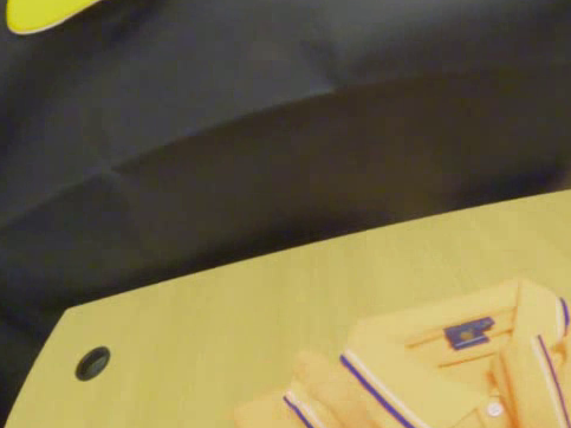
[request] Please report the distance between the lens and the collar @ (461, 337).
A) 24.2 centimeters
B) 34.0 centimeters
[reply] A
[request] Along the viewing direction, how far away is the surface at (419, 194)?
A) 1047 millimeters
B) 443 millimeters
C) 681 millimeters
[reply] B
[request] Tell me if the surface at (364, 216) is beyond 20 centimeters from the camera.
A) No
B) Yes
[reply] B
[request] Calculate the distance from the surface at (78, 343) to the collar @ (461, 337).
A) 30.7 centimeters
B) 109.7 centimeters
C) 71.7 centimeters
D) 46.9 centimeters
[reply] D
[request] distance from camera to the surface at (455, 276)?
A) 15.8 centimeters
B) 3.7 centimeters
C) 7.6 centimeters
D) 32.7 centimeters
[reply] D
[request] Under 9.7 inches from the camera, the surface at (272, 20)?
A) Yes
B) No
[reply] B
